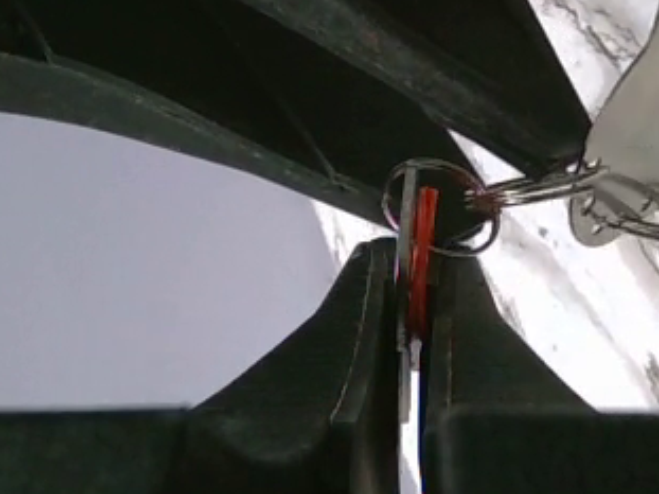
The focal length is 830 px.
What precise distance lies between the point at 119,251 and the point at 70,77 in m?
0.617

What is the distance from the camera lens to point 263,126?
0.483ft

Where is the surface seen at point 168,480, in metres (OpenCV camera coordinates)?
(-0.007, 0.010, 0.039)

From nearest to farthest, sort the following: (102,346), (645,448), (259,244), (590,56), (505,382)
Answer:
(645,448) → (505,382) → (590,56) → (102,346) → (259,244)

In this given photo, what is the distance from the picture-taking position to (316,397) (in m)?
0.085

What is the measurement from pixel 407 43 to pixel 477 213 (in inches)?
1.37

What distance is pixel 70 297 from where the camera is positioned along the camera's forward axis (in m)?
0.710

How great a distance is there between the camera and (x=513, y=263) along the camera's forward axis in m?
0.545

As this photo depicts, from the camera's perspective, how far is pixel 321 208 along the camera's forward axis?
0.801 metres

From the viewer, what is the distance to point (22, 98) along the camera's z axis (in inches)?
5.63

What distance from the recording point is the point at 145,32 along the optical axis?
144 mm

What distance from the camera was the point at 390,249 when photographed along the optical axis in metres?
0.141

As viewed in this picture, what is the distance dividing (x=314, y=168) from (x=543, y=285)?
400mm

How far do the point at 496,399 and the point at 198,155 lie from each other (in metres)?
0.084

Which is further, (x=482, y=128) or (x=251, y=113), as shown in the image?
(x=251, y=113)

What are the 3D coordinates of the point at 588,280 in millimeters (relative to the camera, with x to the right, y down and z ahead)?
(154, 21, 484)

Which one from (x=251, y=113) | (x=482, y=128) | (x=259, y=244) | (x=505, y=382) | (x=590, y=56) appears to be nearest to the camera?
(x=505, y=382)

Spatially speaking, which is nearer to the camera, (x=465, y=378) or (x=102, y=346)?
(x=465, y=378)

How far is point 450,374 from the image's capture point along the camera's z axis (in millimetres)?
89

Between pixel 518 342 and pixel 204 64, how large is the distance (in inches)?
3.12

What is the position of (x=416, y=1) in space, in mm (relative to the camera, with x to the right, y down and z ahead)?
(13, -37, 122)

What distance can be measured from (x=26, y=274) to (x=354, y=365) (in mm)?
657

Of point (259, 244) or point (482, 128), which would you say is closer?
point (482, 128)
